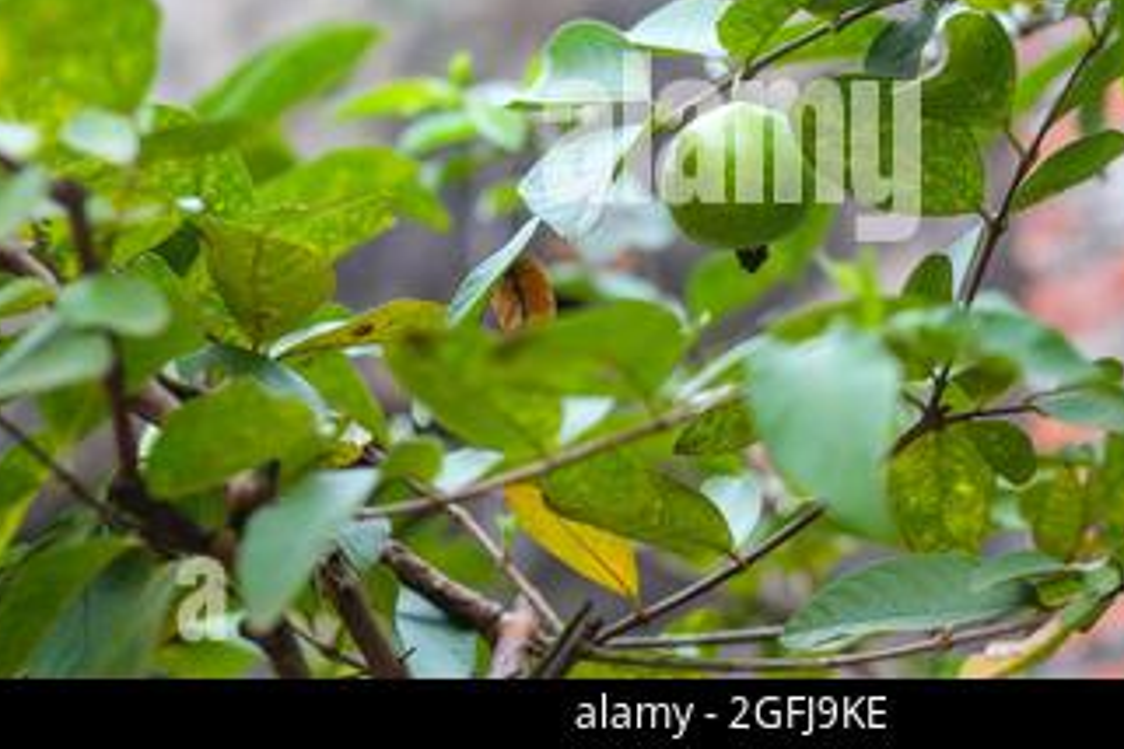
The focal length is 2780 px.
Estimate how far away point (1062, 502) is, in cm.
118.9
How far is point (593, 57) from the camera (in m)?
1.028
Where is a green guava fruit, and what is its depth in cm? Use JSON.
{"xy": [737, 180], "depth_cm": 95.1}
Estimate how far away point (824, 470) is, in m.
0.727
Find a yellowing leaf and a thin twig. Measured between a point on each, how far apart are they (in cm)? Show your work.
Yellowing leaf: pixel (576, 540), depth ≈ 103.7 cm
Thin twig: pixel (807, 659), depth ≈ 97.2 cm
Gap in the image plane ≈ 9.1 cm
Depth gap = 103.7 - 97.2 = 6.5 cm
Distance = sqrt(gap in the image plane^2 + depth gap^2) = sqrt(9.1^2 + 6.5^2) = 11.2 cm
